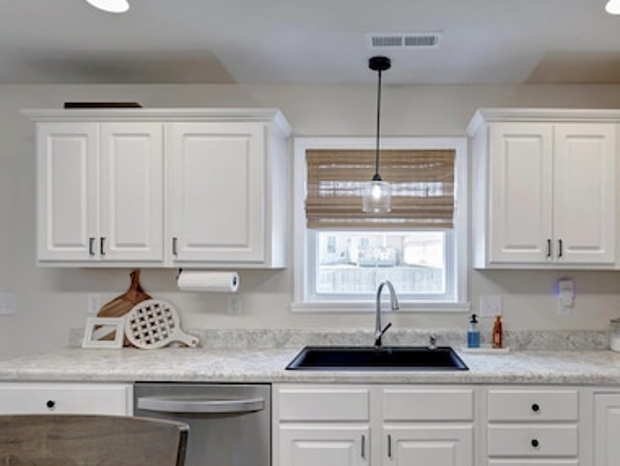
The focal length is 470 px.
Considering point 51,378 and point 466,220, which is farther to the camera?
point 466,220

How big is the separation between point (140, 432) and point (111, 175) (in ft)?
5.95

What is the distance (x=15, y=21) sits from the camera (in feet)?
7.89

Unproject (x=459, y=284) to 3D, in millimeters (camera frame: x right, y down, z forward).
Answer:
(902, 308, 2686)

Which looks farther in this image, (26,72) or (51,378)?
(26,72)

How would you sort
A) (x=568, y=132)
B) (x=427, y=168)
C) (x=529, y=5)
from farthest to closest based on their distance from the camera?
(x=427, y=168) > (x=568, y=132) > (x=529, y=5)

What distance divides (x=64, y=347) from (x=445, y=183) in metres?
2.46

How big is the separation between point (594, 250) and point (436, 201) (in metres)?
0.91

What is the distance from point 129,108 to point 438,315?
2.04 meters

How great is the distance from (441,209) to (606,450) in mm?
1505

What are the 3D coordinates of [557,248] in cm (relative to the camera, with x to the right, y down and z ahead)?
(130, 8, 229)

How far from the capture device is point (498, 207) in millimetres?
2351

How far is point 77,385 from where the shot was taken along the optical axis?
2.23m

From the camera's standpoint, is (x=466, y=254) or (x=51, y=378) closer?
(x=51, y=378)

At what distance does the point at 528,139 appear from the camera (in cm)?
234

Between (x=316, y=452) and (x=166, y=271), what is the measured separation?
1435mm

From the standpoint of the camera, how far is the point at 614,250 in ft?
7.38

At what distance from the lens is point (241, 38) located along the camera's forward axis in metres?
2.39

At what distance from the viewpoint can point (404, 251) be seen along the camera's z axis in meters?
2.85

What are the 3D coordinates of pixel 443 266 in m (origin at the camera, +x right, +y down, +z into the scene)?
(0.83, 0.21, 2.78)

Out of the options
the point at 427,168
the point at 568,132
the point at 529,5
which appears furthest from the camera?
the point at 427,168

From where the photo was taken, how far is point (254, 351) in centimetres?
269

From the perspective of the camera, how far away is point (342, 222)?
9.31 ft
